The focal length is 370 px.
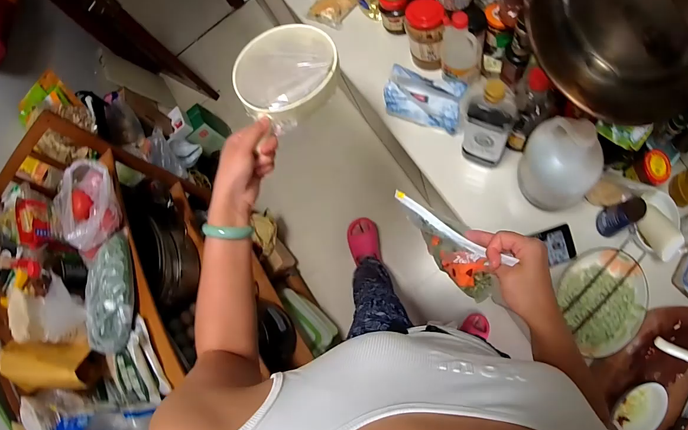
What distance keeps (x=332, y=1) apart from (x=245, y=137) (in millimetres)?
657

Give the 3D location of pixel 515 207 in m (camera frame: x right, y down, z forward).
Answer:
(0.401, -0.008, 0.793)

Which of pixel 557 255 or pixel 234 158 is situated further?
pixel 557 255

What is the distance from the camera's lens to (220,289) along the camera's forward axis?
42.9cm

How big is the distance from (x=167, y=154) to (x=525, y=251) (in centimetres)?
118.2

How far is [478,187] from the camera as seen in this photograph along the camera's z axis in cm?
92.1

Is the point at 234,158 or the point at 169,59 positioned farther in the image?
the point at 169,59

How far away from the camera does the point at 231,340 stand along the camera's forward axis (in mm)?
423

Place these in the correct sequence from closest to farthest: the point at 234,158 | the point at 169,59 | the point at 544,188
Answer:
the point at 234,158 < the point at 544,188 < the point at 169,59

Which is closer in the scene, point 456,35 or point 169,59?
point 456,35

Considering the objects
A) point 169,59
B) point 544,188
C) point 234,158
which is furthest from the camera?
point 169,59

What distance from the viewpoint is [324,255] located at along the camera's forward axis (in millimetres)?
1624

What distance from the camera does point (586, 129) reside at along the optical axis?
433 mm

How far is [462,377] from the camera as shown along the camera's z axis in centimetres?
27.0

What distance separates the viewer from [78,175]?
0.67 meters

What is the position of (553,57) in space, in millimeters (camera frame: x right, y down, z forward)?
(233, -166, 326)

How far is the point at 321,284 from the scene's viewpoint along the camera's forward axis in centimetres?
162.6

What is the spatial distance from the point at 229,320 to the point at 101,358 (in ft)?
1.41

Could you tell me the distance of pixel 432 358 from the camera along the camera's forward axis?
0.29 meters

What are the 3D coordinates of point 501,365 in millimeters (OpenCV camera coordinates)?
(140, 144, 294)

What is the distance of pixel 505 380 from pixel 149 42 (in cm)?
189.2

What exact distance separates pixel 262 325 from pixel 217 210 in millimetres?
689

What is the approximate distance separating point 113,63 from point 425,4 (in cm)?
189.6
